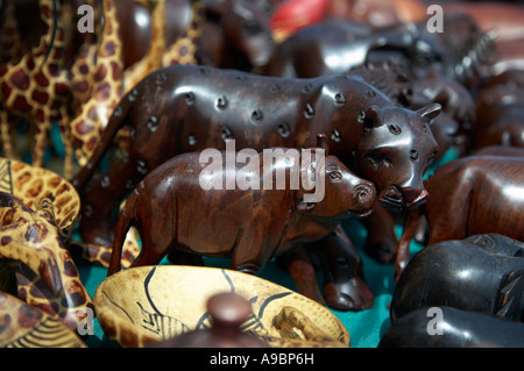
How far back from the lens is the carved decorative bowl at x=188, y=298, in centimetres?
I'd say 42.9 centimetres.
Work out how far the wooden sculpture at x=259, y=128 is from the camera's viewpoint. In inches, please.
18.9 inches, roughly.
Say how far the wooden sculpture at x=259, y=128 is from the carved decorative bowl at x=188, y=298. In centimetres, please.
I'd say 10.6 centimetres.
